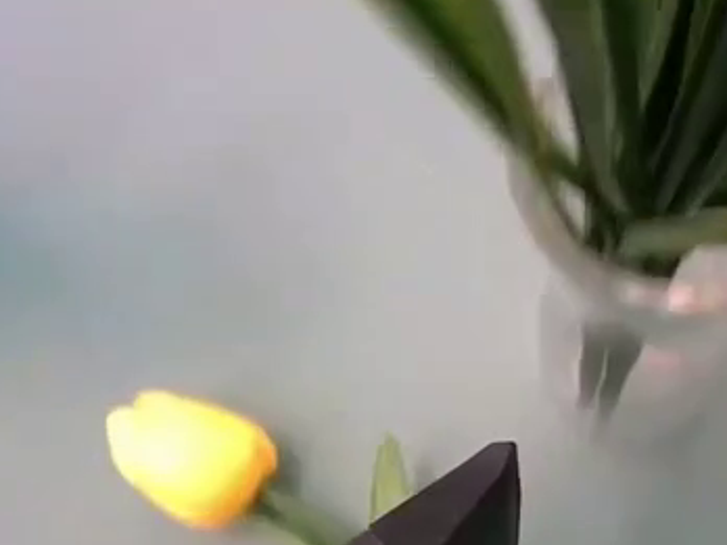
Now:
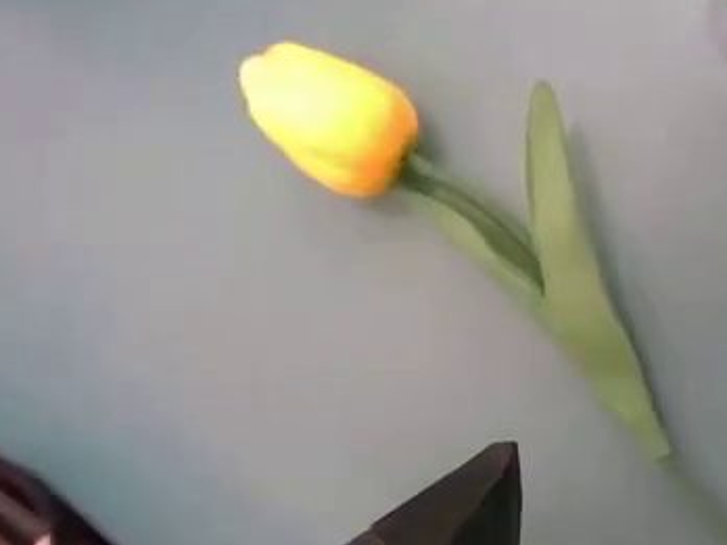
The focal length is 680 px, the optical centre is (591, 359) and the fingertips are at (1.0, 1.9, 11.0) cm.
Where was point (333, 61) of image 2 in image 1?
[200, 409]
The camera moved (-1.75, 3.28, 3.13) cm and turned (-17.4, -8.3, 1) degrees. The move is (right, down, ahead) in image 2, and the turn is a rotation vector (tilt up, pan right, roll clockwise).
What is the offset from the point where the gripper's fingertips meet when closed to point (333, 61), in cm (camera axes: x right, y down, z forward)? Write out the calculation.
Same point in image 1: (200, 409)
Lens distortion: small
Without the rotation = (200, 409) rotated by (17.4, 8.3, -1) degrees = (314, 209)
Shift in y = 209 - 61 = 148 px
Pixels from centre = 209 - 359 = -150 px
Depth = (focal length × move down - pixels from centre × move ahead) / shift = (680 × 3.28 - (-150) × 3.13) / 148 = (2230.4 - (-469.5)) / 148 = 2699.9 / 148 = 18.2 cm
Right of the camera ≈ -7.0 cm
Down from the camera ≈ -8.1 cm
From the fingertips = (right, down, depth) - fingertips = (-7.0, -8.1, 18.2) - (1.0, 1.9, 11.0) = (-8.0, -10.0, 7.2) cm
Would closing now pinch that exact spot? no
